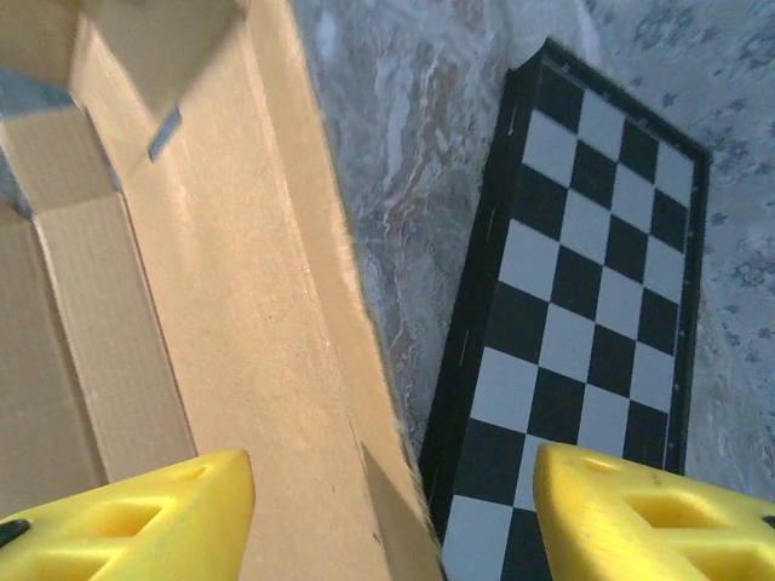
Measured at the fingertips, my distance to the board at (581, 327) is 24 cm.
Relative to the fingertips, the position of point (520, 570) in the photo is lower.
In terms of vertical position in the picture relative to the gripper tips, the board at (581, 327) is further up.
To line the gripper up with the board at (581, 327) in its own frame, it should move 12 cm to the right and 8 cm down.
